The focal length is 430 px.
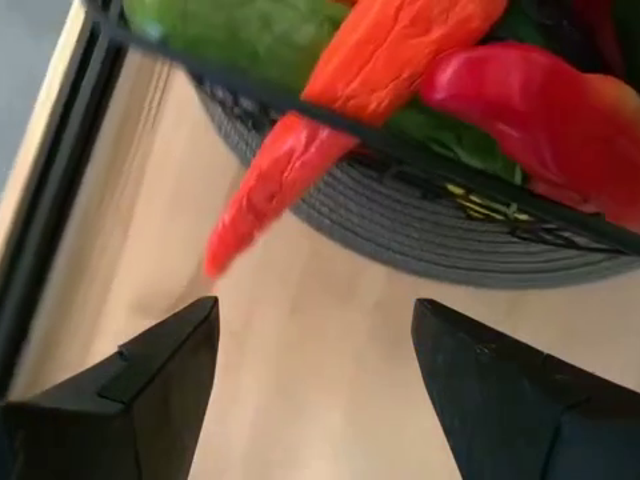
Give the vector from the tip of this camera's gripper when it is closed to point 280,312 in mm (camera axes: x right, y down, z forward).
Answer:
(-23, 20, 126)

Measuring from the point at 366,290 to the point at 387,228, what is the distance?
0.035m

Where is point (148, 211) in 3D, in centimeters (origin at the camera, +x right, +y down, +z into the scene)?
(-9.8, -1.6, 24.0)

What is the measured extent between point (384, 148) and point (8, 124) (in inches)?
42.60

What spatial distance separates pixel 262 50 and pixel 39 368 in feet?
0.716

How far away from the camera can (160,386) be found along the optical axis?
0.210 ft

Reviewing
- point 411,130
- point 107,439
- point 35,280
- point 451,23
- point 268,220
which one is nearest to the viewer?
point 107,439

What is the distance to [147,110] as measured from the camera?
0.804 feet

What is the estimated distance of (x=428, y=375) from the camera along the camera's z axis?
100mm

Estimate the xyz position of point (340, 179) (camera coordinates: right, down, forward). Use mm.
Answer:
(11, -33, 238)

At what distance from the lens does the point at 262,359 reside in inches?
9.19

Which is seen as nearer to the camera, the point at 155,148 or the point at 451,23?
the point at 451,23

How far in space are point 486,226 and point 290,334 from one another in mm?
120

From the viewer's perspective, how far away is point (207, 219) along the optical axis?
0.240 metres

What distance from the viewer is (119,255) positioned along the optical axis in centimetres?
23.8

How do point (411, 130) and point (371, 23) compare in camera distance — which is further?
point (411, 130)

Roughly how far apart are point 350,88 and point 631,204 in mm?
82

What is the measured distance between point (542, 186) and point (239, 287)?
0.162 meters

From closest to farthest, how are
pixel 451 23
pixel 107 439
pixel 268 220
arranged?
pixel 107 439 → pixel 451 23 → pixel 268 220

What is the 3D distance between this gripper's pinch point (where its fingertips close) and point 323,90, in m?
0.061

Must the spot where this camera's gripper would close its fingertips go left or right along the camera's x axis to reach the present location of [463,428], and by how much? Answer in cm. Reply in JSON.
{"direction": "right", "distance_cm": 2.7}

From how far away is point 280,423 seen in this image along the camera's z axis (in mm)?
230

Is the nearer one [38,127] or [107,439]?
[107,439]

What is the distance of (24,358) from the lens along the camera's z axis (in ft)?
0.766

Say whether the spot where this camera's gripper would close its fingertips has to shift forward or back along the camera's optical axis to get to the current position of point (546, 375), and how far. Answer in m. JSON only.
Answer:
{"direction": "back", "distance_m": 0.040}

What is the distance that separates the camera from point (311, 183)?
0.145m

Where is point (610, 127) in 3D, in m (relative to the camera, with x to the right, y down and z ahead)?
(0.069, -0.027, 0.108)
